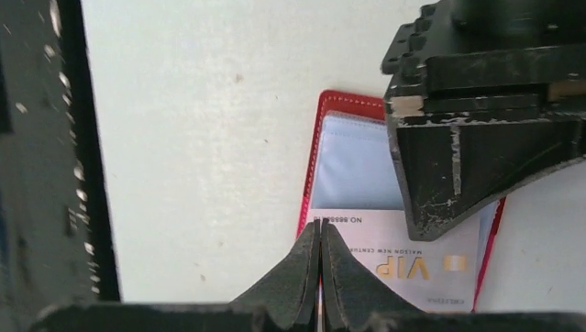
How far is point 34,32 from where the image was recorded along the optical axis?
0.782 feet

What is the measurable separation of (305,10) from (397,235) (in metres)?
0.125

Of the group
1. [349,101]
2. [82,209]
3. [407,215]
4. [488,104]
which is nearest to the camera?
[488,104]

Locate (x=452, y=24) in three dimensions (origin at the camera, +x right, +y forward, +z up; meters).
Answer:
(0.054, 0.133, 0.048)

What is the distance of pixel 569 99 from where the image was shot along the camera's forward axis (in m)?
0.110

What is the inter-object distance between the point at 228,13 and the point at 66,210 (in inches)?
6.04

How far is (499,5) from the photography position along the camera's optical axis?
0.361 feet

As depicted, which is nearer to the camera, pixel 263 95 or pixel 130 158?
pixel 263 95

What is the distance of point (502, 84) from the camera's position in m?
0.109

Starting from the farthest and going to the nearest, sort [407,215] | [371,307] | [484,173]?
[407,215] > [484,173] > [371,307]

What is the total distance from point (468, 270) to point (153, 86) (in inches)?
7.72

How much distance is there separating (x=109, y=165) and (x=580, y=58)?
0.234 m

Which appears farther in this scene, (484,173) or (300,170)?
(300,170)

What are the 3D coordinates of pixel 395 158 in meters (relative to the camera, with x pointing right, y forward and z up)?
(0.041, 0.154, 0.003)

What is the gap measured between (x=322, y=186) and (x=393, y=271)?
57 millimetres

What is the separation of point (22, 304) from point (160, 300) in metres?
0.093

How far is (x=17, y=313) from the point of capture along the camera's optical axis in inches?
10.35

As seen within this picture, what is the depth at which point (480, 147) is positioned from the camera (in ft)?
0.487

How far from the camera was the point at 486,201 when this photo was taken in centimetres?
15.9

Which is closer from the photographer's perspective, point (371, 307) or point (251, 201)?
point (371, 307)

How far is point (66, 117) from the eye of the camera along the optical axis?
0.242 meters

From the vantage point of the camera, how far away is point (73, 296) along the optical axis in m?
0.255

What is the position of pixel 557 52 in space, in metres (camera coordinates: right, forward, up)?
(0.070, 0.100, 0.030)
